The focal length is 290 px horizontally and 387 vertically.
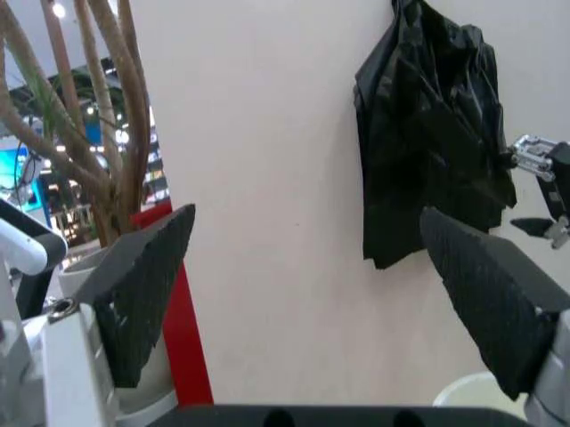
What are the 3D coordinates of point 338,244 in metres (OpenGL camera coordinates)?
(0.127, -0.046, -0.653)

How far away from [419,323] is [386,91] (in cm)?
40.6

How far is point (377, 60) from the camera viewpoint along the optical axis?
54.5 cm

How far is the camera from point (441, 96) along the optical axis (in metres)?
0.563

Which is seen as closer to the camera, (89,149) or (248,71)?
(248,71)

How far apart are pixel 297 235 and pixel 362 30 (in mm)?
352

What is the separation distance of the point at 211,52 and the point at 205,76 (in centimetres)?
3.8

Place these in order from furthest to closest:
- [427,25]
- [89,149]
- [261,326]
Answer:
[89,149] > [261,326] > [427,25]

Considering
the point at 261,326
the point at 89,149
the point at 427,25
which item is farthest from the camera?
the point at 89,149

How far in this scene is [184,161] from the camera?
2.112 ft

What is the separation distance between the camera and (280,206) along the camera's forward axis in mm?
648

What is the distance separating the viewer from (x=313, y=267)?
0.663 meters

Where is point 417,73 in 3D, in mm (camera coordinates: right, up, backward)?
(257, 207, -549)

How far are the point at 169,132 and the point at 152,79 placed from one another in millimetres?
91

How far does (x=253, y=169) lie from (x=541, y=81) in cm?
61.4

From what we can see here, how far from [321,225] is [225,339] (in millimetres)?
307

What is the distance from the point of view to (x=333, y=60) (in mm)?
602

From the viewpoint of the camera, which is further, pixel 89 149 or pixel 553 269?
pixel 89 149

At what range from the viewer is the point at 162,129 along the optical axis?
630 mm

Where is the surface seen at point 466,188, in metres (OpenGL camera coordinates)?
(0.382, 0.046, -0.597)

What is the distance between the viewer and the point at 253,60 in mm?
609

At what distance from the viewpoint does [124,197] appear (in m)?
0.981
